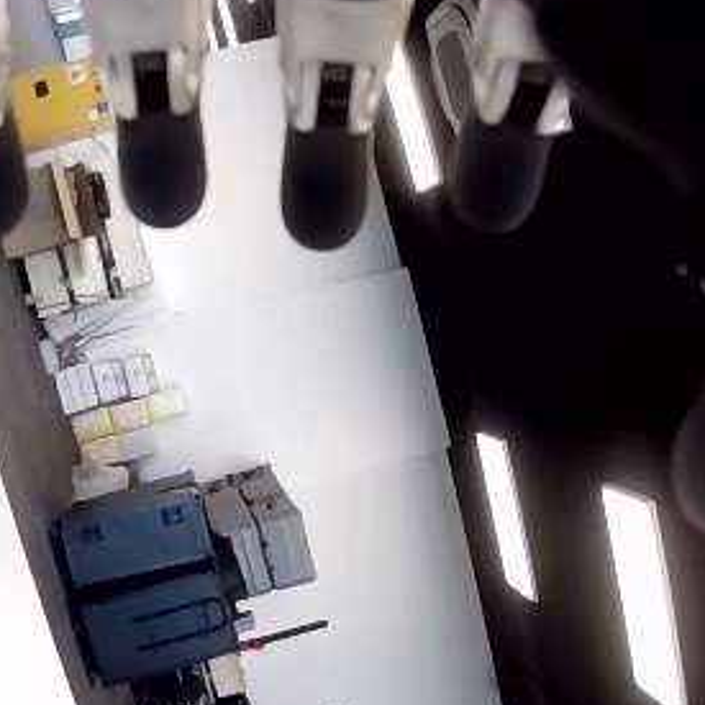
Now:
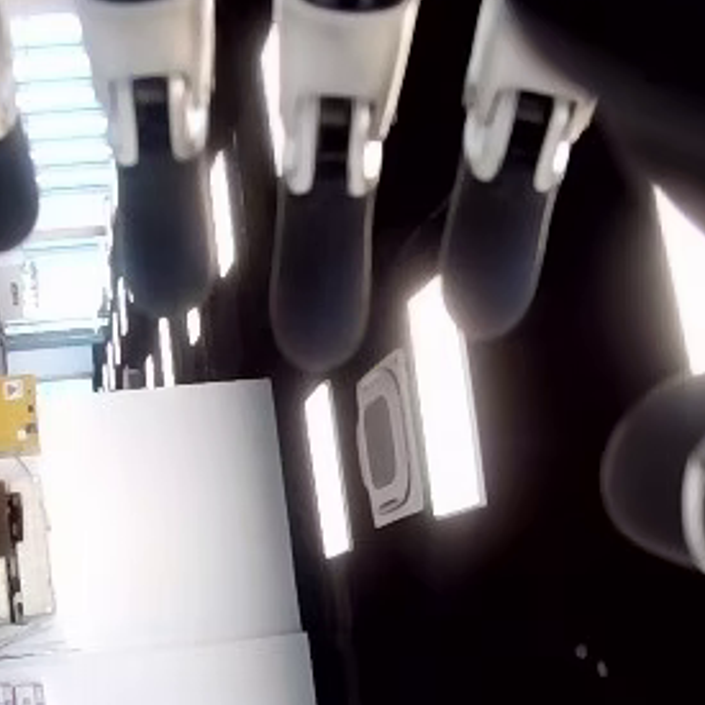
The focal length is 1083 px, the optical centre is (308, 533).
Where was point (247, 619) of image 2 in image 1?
[347, 262]
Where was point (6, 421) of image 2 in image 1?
[76, 105]
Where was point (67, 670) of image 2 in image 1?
[173, 335]
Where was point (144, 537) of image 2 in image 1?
[234, 195]
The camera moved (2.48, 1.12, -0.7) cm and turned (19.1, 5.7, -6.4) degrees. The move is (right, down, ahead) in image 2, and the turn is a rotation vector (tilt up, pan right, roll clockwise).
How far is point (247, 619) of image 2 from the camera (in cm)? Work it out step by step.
Same point in image 1: (347, 262)
Lens distortion: too large to triangulate
Depth by eye ≈ 838.5 cm
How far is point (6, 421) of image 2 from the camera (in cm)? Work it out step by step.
Same point in image 1: (76, 105)
Lens distortion: too large to triangulate
Depth by eye ≈ 758.0 cm
